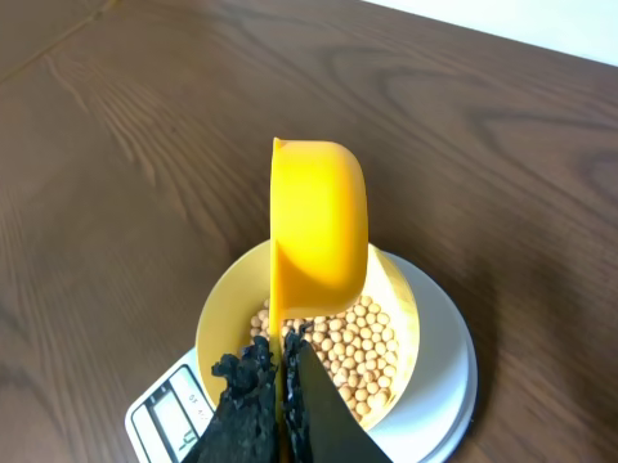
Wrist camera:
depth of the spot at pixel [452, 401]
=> About 22.7 cm
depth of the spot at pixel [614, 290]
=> About 27.7 cm
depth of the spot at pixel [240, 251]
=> About 36.1 cm
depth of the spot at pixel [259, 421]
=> About 6.6 cm
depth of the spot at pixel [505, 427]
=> About 24.8 cm
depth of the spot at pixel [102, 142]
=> About 50.9 cm
